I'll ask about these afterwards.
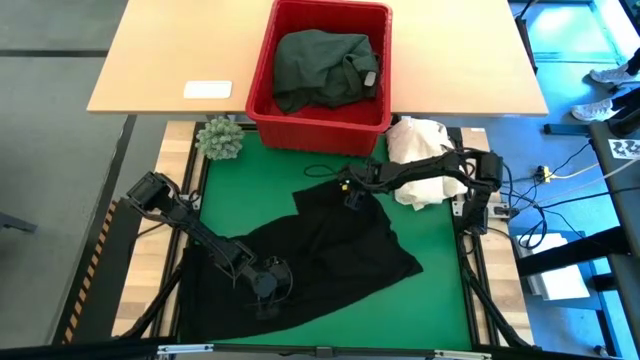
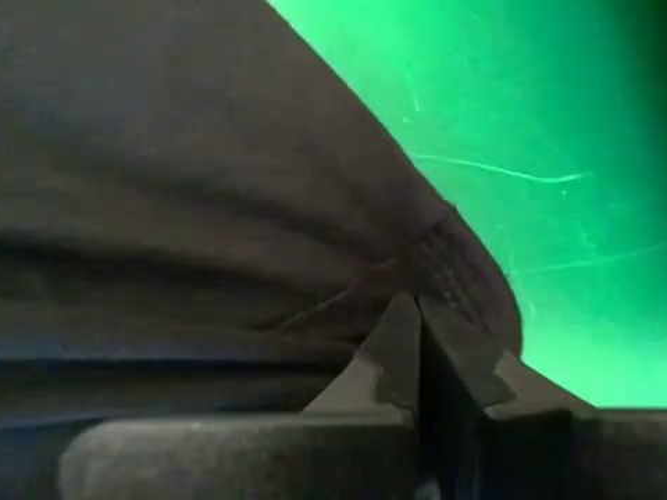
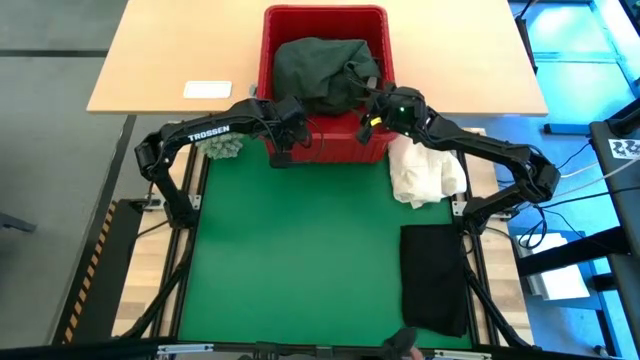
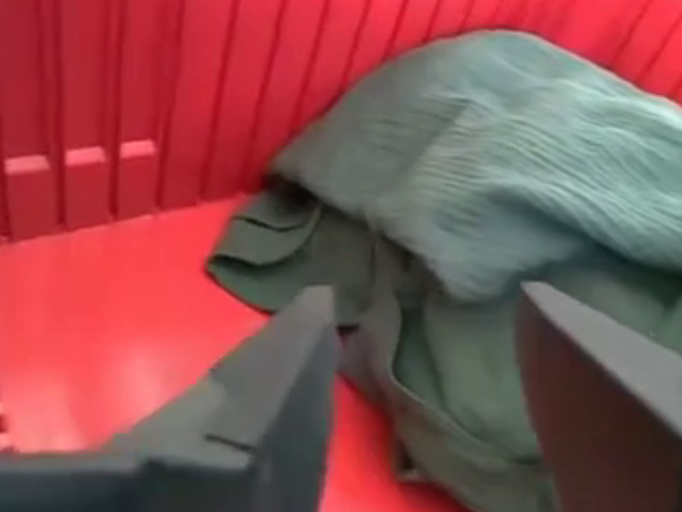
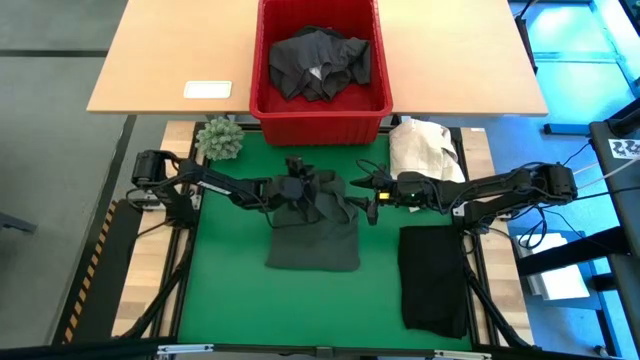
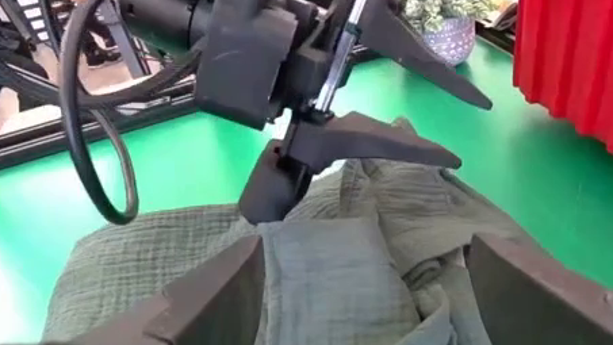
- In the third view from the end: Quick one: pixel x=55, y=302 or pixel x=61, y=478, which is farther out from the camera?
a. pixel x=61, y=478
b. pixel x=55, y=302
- b
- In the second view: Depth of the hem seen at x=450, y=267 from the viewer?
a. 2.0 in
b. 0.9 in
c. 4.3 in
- c
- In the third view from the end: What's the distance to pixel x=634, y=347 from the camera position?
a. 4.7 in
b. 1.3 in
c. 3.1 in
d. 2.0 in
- c
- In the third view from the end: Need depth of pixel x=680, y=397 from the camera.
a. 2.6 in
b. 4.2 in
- a
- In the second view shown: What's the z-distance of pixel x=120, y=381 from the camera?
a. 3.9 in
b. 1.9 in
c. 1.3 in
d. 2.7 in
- a
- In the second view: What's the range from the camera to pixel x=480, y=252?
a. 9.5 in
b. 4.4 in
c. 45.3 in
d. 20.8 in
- b
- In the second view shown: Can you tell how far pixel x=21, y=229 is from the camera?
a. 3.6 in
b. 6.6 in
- a
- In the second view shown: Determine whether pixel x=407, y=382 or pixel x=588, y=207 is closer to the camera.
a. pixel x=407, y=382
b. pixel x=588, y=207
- a
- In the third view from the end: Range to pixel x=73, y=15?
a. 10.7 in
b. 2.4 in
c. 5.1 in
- a
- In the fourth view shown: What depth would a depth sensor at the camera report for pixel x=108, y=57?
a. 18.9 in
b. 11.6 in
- b
